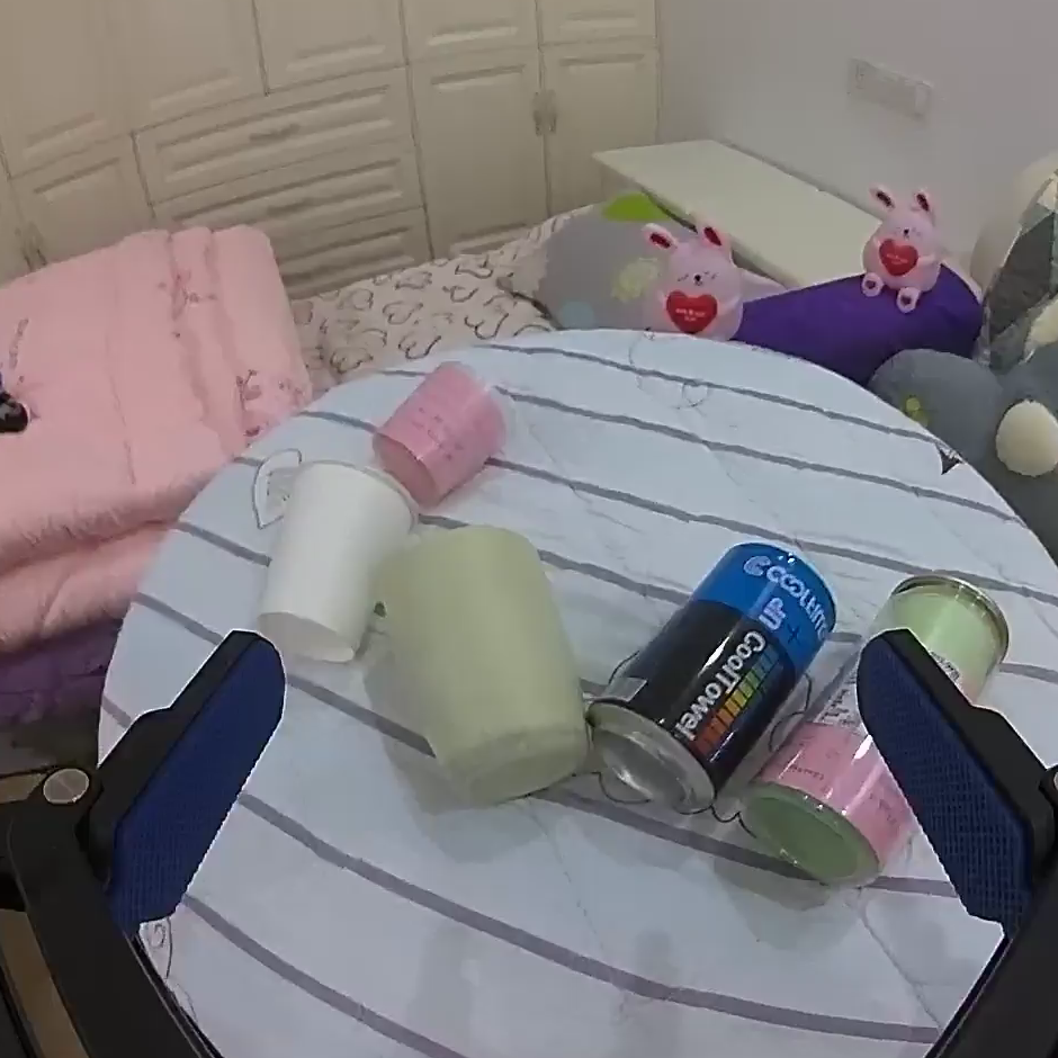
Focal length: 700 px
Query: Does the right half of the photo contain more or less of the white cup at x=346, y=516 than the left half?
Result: less
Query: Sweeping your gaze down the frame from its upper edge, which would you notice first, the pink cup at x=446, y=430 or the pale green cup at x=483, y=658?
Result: the pink cup
